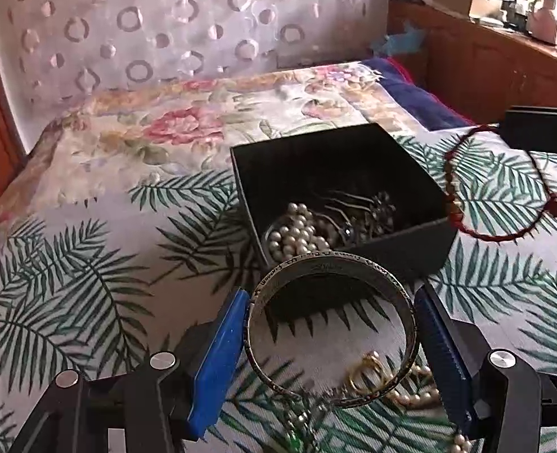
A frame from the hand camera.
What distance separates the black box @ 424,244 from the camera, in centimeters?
20.0 cm
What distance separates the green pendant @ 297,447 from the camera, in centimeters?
15.8 cm
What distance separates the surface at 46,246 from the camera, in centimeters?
28.1 cm
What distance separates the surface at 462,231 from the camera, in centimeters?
24.1 cm
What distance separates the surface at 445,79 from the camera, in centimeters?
159.2 cm
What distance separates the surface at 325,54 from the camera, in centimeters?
197.5 cm
